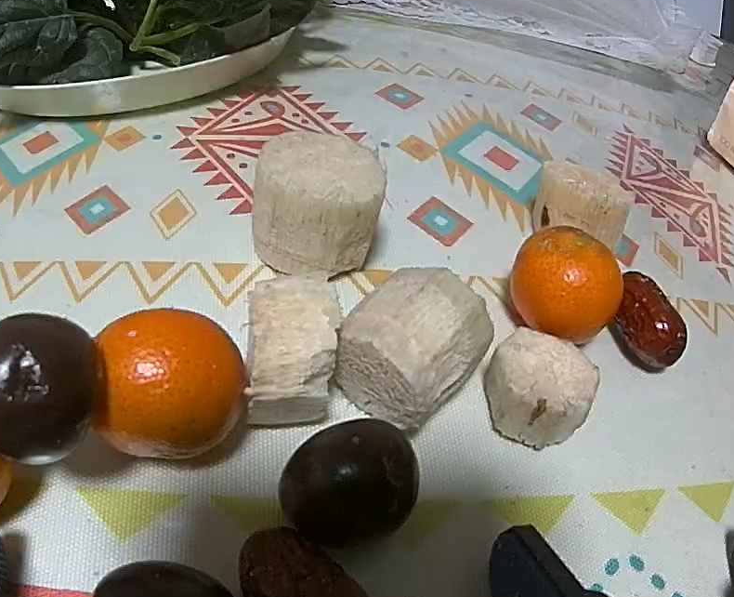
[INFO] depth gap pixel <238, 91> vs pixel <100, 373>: 14.3 cm.
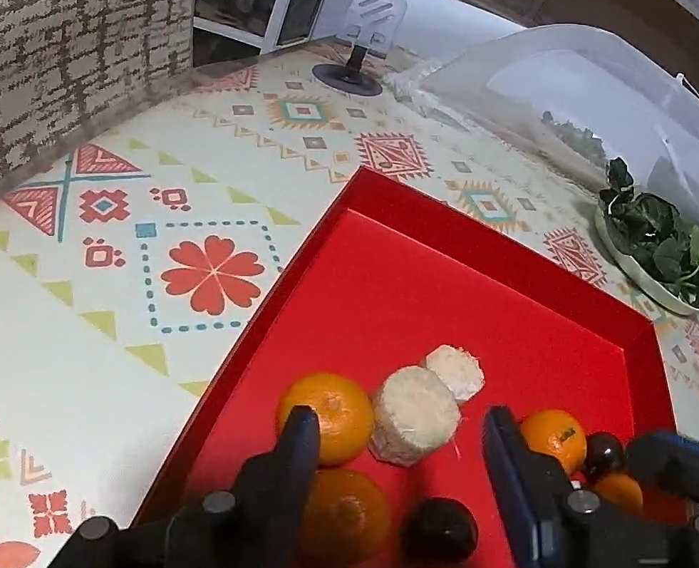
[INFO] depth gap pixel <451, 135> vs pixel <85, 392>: 28.4 cm.
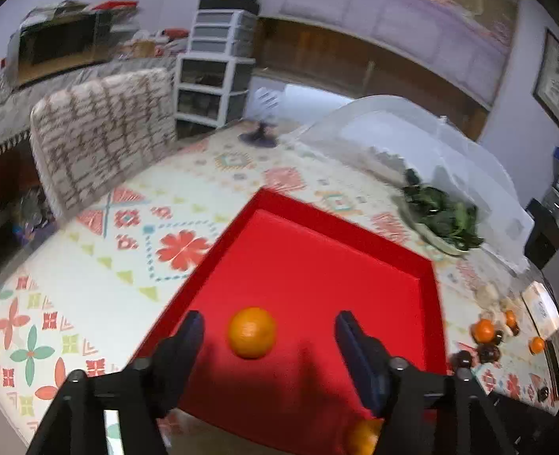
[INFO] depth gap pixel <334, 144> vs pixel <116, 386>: 44.2 cm.
